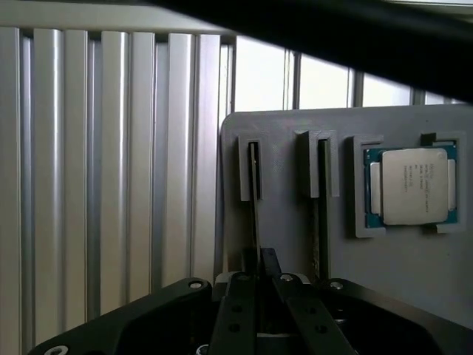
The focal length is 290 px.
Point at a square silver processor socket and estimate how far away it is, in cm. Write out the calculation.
Position in the image: (414, 174)
Edge pixels: (413, 149), (417, 224)
Apparent size = √((417 - 413)² + (224 - 149)²) = 75 px
Physical size ≈ 4.3 cm
Distance from the camera = focal length × physical size / apparent size = 290 × 4.3 / 75 = 16.6 cm
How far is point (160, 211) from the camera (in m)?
0.18
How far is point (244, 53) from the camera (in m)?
0.18
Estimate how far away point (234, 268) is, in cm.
17.9
